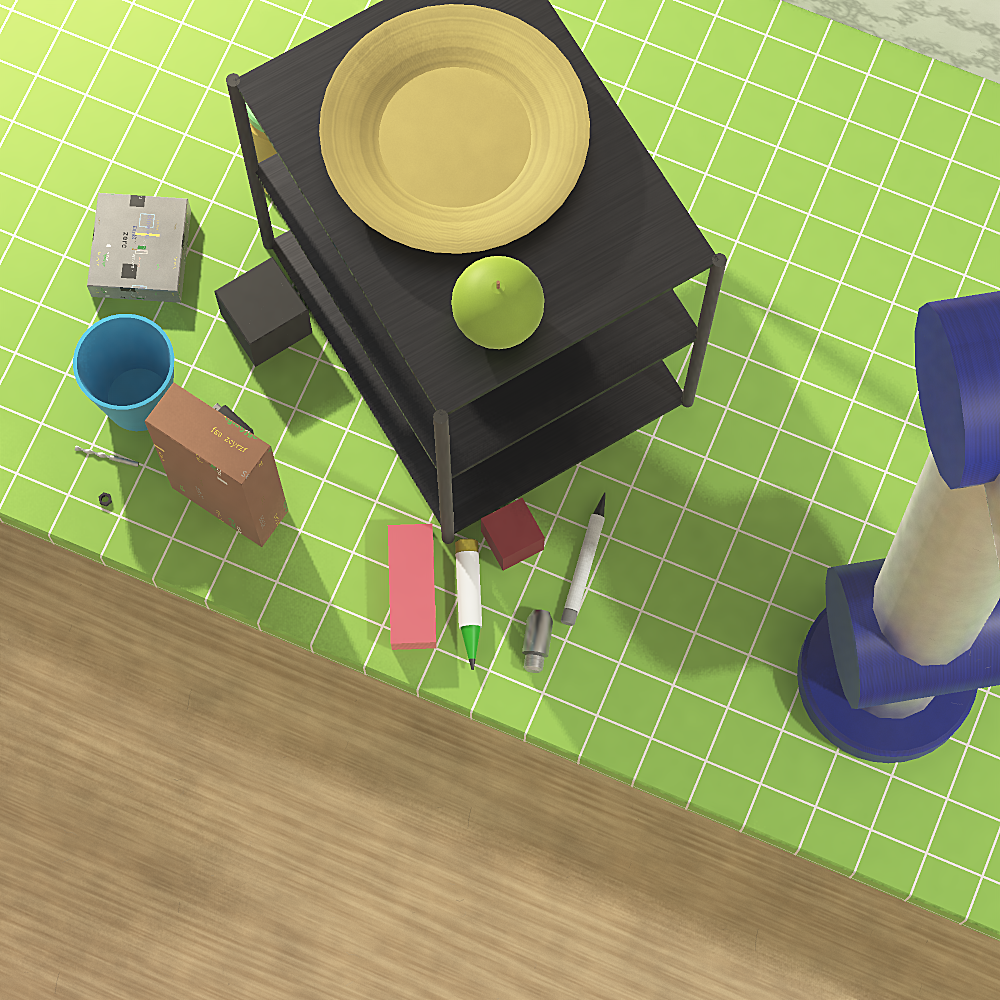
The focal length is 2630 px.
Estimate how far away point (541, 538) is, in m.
2.095
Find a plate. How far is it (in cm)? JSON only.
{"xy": [454, 128], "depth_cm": 188.3}
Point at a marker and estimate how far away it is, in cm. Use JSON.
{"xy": [584, 564], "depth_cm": 211.6}
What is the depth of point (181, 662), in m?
2.761
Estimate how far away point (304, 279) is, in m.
2.189
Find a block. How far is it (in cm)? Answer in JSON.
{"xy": [512, 534], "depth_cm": 209.5}
